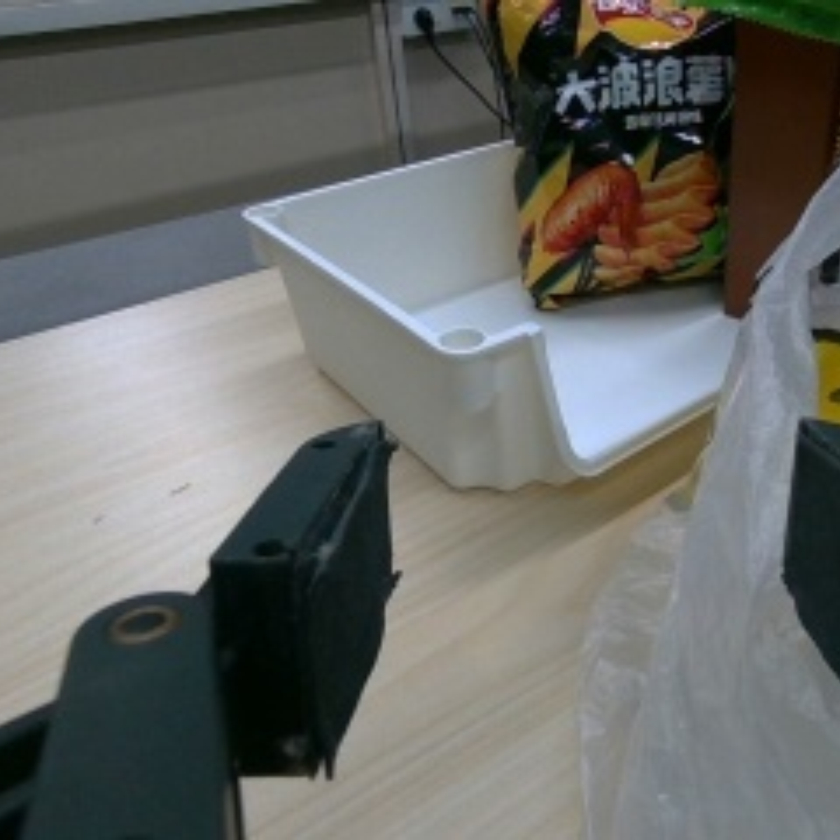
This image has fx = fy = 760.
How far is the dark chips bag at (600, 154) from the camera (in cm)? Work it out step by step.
Physical size ≈ 10.6 cm
Edges: (523, 154), (726, 154)
Size in the image = 726 - 523 = 203 px
Distance from the camera = focal length × physical size / size in the image = 760 × 10.6 / 203 = 39.7 cm
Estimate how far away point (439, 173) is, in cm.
41.9
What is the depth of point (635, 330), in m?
0.415
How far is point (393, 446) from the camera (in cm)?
34.0
